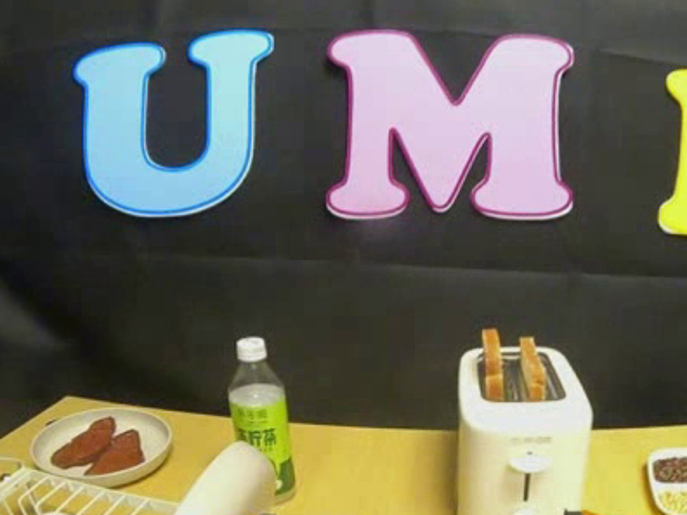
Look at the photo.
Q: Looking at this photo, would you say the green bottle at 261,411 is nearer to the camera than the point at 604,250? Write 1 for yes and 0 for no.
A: 1
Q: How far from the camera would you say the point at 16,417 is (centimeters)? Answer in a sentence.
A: Along the camera's viewing axis, the point at 16,417 is 92 centimeters out.
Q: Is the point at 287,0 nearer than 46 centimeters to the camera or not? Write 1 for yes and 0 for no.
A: 0
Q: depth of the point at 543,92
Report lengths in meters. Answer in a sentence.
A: The z-distance from the camera to the point at 543,92 is 0.73 meters.
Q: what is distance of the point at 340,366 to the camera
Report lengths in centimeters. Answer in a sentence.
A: The camera sees the point at 340,366 at a depth of 82 centimeters.
